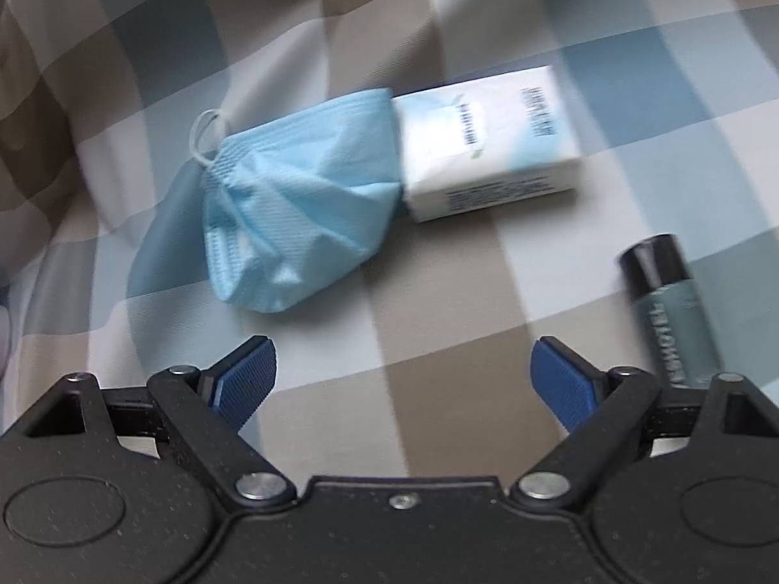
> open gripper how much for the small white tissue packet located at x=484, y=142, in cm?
7.1 centimeters.
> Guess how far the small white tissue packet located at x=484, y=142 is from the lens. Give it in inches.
7.4 inches.
